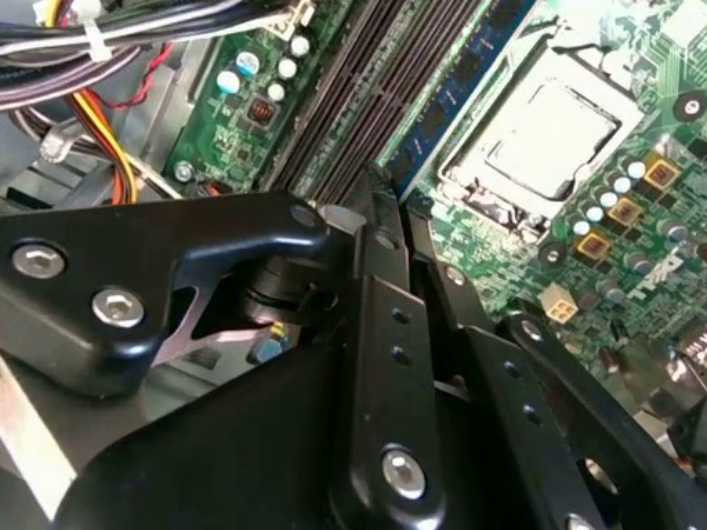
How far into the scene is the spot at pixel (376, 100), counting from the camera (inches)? 7.5 inches
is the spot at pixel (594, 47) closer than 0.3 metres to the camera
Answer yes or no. yes
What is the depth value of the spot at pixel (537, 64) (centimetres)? 18.3 centimetres
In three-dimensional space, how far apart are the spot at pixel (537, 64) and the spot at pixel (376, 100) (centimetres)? 5.6 centimetres
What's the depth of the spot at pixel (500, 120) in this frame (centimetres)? 19.4 centimetres
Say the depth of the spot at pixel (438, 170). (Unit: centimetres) 20.7 centimetres
